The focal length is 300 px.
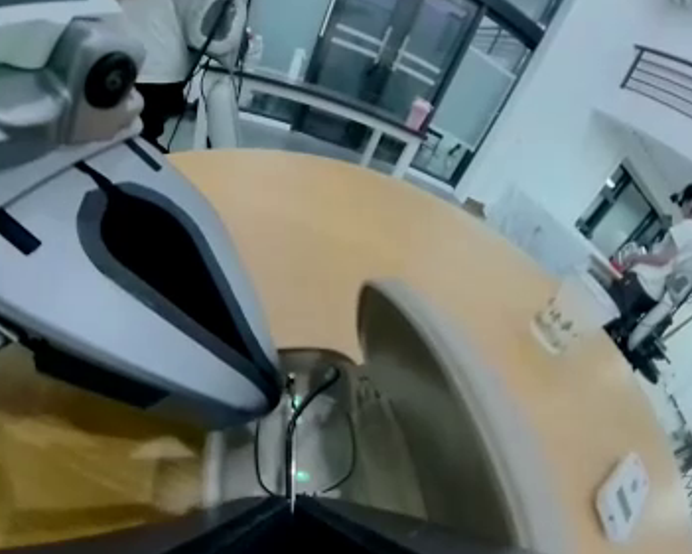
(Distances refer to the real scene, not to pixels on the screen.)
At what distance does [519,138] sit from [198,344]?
16.191 feet

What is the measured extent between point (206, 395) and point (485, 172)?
4.878 metres

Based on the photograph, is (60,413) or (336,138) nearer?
(60,413)

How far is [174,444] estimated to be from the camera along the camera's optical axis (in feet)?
0.345

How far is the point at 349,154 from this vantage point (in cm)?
390.7

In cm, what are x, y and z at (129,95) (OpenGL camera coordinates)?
(-6.4, 6.2, -7.6)

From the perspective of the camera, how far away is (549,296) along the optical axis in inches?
18.75

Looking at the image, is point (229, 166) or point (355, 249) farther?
point (229, 166)

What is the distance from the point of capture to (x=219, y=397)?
7.7 centimetres

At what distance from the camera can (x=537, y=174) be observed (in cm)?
417.2

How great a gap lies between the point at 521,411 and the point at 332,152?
3.888 metres

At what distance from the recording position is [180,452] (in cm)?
10.4

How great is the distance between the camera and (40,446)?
0.074m

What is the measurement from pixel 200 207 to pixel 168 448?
0.354 ft

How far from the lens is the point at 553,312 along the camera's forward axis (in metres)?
0.321

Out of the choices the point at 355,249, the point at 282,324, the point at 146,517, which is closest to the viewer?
the point at 146,517

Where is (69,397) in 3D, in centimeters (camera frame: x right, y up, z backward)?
(-13.3, -5.2, -9.8)
